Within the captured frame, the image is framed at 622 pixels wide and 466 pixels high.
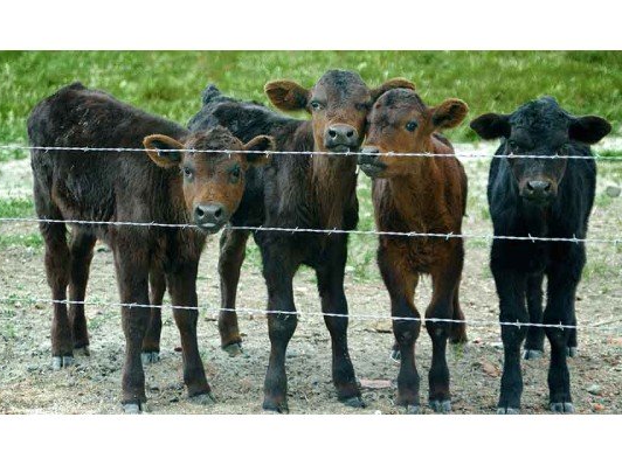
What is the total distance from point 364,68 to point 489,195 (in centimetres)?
759

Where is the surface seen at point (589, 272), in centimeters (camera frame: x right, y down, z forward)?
(241, 34, 1075)

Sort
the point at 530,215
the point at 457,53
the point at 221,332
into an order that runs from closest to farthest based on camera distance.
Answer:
the point at 530,215 → the point at 221,332 → the point at 457,53

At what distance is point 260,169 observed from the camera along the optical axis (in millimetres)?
7877

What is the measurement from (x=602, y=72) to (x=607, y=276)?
3.62 meters

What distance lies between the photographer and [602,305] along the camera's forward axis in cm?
996

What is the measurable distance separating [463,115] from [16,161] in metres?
8.01

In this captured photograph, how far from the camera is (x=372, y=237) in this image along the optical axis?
1179cm

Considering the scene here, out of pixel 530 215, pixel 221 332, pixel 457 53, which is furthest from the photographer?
pixel 457 53

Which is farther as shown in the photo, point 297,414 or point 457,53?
point 457,53

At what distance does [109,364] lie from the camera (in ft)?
28.1

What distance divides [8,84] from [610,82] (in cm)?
718

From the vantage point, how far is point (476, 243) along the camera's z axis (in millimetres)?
11819

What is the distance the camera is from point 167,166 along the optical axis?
24.8 feet

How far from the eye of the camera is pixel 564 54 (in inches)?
577

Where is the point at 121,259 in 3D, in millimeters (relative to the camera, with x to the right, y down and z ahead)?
(-1170, 166, 7682)

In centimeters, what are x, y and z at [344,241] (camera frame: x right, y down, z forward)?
(21, 5, 771)

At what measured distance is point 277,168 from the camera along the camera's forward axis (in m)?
7.76

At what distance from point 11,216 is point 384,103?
5.74 m

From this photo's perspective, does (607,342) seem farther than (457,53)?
No

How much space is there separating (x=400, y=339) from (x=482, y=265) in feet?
12.5

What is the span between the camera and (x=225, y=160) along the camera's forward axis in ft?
24.1

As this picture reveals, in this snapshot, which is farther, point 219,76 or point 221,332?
point 219,76
